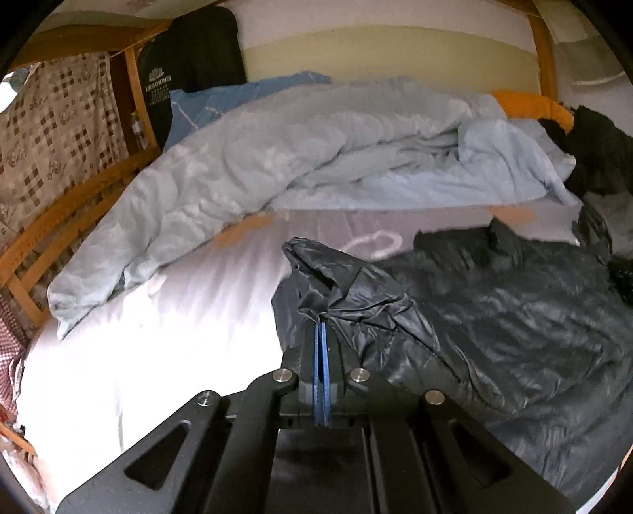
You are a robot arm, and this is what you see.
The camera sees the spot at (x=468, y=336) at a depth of 17.7 centimeters.
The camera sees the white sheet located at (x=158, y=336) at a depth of 29.1 centimeters.
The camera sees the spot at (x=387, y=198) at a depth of 48.2 centimeters.
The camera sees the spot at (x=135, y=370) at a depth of 24.4 centimeters.
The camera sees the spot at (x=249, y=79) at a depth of 76.9 centimeters.
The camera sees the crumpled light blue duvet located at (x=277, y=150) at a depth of 51.8 centimeters.
